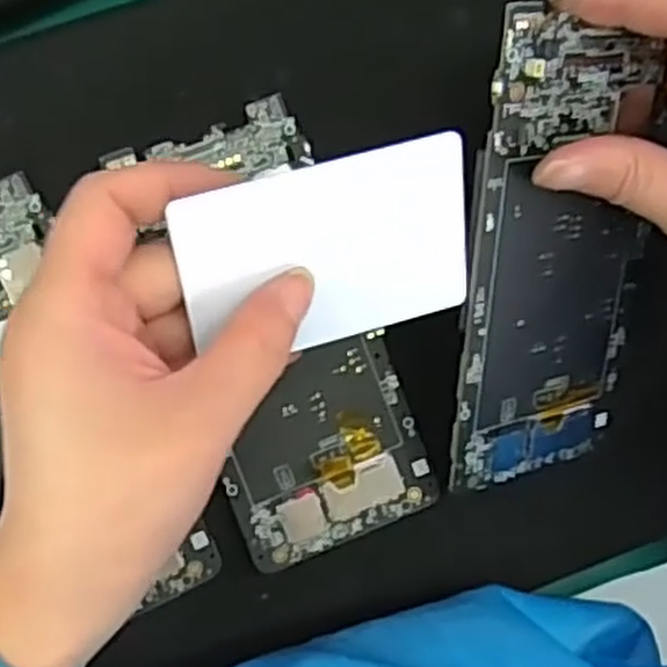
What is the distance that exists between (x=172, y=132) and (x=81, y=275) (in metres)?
0.111

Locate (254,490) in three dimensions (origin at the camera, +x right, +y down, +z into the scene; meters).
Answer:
(-0.028, 0.056, 0.307)

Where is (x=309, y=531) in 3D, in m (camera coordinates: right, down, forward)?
(-0.009, 0.071, 0.310)

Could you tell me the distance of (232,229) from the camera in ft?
0.792

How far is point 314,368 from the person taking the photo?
0.314 meters

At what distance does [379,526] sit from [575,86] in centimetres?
16.1

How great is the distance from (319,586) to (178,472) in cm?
11.8

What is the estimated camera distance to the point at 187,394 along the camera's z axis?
0.222 meters

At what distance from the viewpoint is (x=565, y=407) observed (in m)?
0.315

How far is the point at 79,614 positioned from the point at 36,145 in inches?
6.65

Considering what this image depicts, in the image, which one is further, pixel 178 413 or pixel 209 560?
pixel 209 560

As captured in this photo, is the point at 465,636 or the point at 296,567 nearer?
the point at 465,636

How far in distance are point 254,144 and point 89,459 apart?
144 millimetres

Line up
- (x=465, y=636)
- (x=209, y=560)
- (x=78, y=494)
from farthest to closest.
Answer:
(x=209, y=560) → (x=465, y=636) → (x=78, y=494)

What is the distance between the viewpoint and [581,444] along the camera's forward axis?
331mm

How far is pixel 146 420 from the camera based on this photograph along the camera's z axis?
217 millimetres

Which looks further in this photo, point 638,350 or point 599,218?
point 638,350

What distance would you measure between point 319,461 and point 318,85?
0.136 metres

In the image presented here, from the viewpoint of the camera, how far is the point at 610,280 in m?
0.308

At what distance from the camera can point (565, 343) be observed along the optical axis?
0.307 metres

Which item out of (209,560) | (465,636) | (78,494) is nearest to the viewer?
(78,494)

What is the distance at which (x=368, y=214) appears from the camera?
255mm

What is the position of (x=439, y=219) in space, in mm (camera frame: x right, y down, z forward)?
(31, -33, 263)
